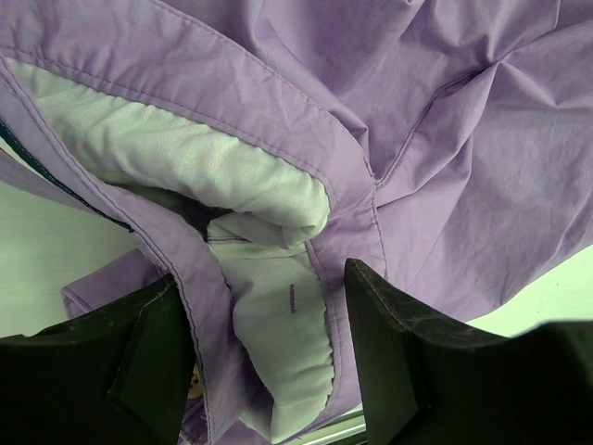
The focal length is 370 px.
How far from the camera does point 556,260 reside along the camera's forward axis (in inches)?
10.60

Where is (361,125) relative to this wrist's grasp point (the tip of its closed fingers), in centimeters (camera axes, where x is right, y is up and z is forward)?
(4.2, 6.7, 3.3)

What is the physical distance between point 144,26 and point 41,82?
0.116 ft

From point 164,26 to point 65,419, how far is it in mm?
110

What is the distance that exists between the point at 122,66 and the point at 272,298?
9.2 cm

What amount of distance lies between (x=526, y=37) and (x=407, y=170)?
3.65 inches

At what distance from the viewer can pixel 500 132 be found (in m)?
0.22

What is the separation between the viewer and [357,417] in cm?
34.1

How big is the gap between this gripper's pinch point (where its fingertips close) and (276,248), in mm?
9

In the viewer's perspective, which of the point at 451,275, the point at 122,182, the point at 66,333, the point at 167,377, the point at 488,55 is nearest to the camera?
the point at 66,333

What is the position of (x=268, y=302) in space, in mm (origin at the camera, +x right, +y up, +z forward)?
(-8, -28, 135)

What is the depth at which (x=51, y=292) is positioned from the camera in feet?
0.64

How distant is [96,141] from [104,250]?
0.356 ft

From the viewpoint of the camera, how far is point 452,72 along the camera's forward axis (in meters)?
0.19

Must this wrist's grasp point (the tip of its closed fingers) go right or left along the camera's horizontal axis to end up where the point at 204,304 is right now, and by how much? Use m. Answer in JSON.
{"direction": "left", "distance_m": 0.023}

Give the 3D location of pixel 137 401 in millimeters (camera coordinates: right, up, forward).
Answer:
(-34, -39, 81)

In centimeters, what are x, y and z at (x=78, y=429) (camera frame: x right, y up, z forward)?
(-3.8, -3.6, 6.4)

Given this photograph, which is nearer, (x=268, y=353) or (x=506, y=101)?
(x=268, y=353)

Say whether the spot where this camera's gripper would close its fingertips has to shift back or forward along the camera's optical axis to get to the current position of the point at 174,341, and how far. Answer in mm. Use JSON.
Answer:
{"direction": "back", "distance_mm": 44}

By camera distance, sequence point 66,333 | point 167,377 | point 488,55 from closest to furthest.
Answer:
point 66,333 → point 167,377 → point 488,55

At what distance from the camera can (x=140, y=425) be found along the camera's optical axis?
0.08 metres

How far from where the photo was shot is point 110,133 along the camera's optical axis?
10.8 cm

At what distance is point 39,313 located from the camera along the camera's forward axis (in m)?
0.20

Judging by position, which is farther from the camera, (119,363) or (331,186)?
(331,186)

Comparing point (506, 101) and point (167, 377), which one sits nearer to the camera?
point (167, 377)

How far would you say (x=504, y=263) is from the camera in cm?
27.7
